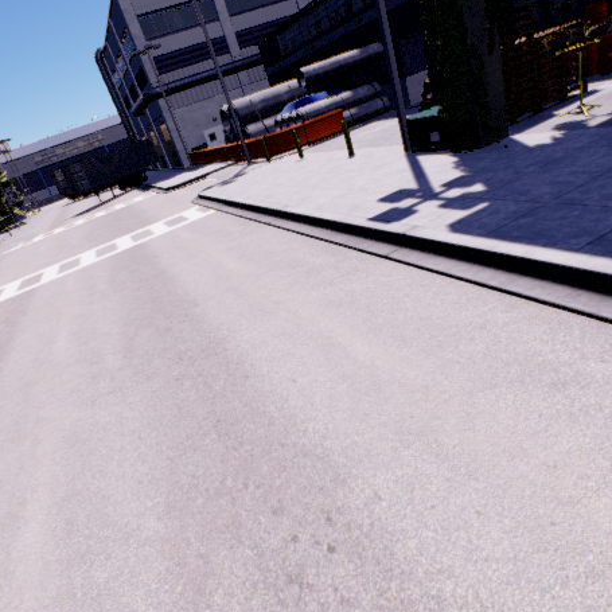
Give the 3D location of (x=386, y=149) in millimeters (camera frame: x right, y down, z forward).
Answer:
(2606, -5168, 14322)

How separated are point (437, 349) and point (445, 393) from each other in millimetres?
701

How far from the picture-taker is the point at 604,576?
8.15 ft

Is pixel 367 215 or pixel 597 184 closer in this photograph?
pixel 597 184

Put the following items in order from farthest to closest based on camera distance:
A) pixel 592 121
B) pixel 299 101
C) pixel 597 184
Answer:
1. pixel 299 101
2. pixel 592 121
3. pixel 597 184

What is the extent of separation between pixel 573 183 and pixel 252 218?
25.9ft

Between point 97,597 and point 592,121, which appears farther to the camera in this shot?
point 592,121

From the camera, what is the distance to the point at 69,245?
19.5m

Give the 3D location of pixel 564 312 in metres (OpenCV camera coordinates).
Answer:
(2.57, 0.06, 4.57)

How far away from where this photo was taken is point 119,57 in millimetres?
44880

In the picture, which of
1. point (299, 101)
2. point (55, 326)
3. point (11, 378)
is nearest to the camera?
point (11, 378)

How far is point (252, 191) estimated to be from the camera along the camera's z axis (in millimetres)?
15262

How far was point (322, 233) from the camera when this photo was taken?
905 cm

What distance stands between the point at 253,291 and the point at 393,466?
15.1 ft

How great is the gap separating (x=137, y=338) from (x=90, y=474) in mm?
3122

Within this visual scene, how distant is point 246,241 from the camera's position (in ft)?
34.6

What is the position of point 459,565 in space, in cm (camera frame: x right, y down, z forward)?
(90, 154, 271)

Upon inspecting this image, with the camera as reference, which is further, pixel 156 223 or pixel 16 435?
pixel 156 223

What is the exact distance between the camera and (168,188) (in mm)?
26780

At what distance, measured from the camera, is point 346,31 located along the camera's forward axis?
26768mm

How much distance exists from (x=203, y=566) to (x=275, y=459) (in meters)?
1.02

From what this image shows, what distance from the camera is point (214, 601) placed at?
9.42 ft

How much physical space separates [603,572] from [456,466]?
980 mm
